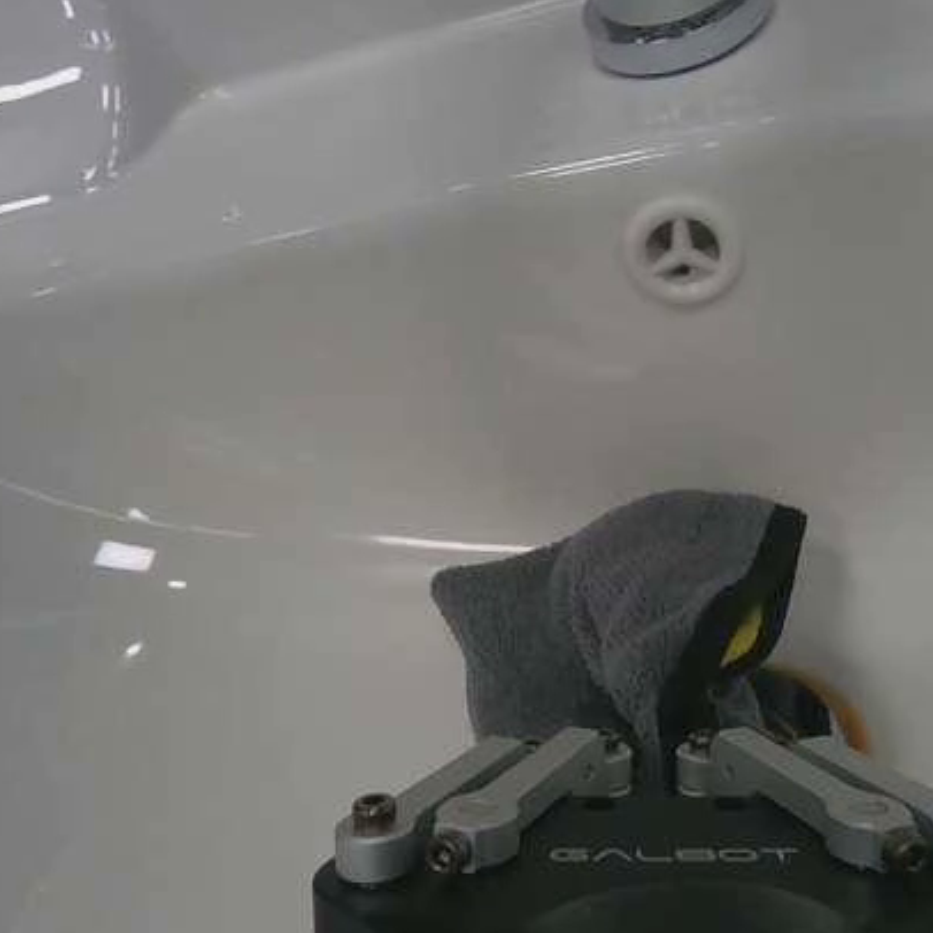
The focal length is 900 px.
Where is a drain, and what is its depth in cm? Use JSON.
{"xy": [683, 247], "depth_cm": 21.9}
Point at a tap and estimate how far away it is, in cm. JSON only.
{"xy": [662, 12], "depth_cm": 22.3}
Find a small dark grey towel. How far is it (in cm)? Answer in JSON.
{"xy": [642, 649], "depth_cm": 17.7}
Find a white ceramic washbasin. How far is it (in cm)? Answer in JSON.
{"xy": [329, 350], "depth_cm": 25.3}
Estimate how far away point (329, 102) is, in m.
0.273
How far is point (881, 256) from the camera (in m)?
0.213
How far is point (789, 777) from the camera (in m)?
0.138
